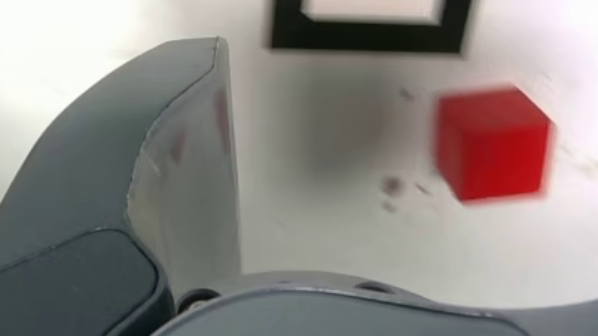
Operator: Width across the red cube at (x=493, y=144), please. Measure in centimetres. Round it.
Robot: 6
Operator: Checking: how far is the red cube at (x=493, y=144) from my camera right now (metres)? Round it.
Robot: 0.26
